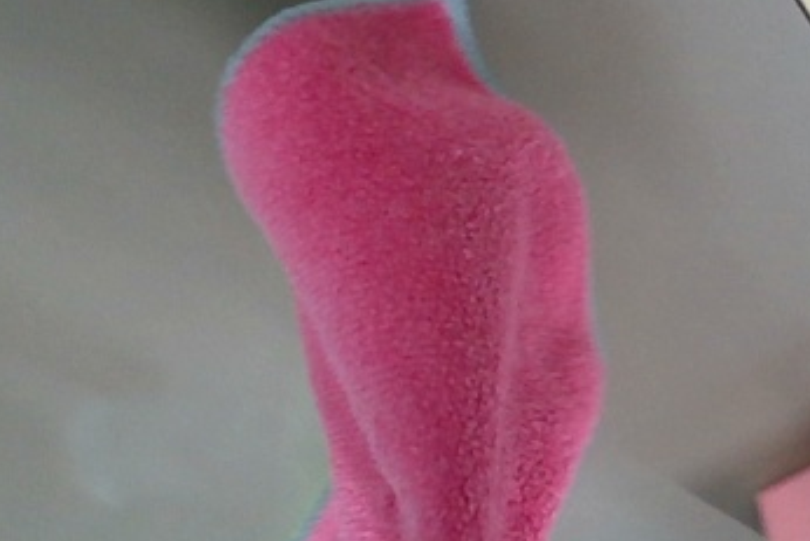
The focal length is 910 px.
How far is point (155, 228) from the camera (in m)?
0.55
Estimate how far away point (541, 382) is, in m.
0.18
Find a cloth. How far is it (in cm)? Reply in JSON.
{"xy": [424, 286], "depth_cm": 16.5}
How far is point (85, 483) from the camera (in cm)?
73.1
